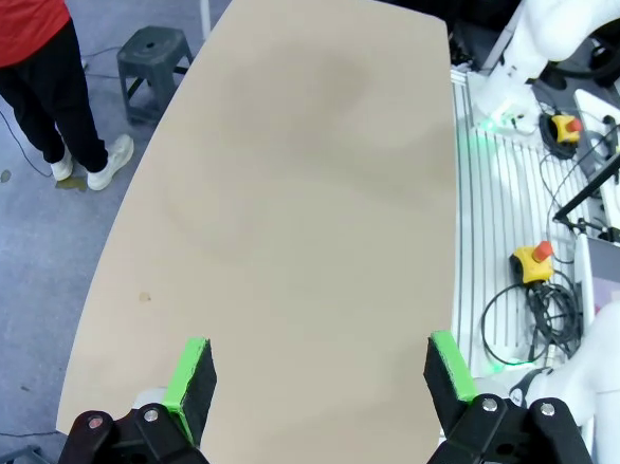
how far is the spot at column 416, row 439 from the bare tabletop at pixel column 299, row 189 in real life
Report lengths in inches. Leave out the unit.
18.1
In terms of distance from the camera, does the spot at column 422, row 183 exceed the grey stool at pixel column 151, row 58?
No
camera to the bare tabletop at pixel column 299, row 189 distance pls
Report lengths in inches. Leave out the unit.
26.5
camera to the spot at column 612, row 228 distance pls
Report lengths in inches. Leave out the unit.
32.8
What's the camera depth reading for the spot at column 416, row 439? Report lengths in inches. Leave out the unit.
20.3
